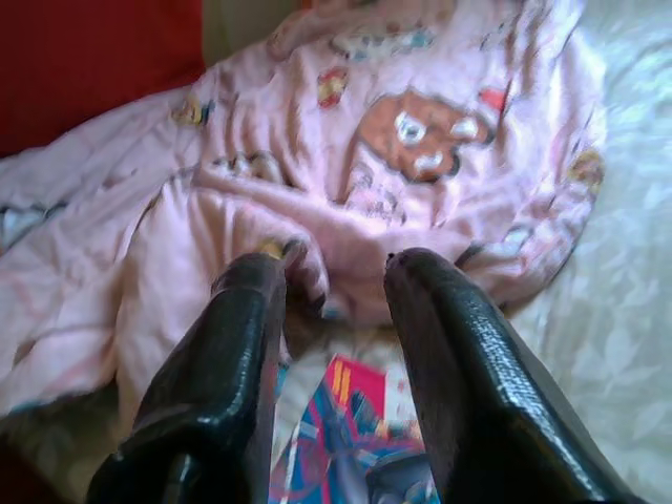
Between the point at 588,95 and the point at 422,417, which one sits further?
the point at 588,95

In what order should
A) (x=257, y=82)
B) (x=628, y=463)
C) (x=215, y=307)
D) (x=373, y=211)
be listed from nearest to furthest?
(x=215, y=307), (x=628, y=463), (x=373, y=211), (x=257, y=82)

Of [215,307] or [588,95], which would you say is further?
[588,95]

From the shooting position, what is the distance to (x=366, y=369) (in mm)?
385

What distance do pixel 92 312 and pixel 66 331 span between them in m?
0.026

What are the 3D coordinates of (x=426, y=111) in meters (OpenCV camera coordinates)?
(0.141, -0.208, 0.652)

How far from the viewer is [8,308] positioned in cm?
47.0

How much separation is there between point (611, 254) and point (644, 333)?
97 mm

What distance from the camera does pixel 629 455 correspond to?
319 millimetres

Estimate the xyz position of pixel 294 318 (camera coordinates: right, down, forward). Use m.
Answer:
(-0.041, 0.072, 0.423)

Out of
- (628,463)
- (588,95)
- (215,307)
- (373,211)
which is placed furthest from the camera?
(588,95)

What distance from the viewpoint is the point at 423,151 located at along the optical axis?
1.925 ft

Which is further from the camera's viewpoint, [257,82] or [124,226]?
[257,82]

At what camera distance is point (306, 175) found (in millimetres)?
550

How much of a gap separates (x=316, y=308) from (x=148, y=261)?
16.1 centimetres

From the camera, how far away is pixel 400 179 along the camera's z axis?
0.552 meters

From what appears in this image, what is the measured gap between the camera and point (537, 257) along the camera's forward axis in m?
0.428

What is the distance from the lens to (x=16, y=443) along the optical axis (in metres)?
0.408

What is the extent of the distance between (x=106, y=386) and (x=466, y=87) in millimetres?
652

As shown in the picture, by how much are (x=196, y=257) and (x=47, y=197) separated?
1.023ft

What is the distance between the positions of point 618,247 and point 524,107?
26.3cm

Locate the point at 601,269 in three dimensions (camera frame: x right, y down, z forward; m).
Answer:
(0.279, 0.024, 0.440)

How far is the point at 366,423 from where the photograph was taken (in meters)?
0.348
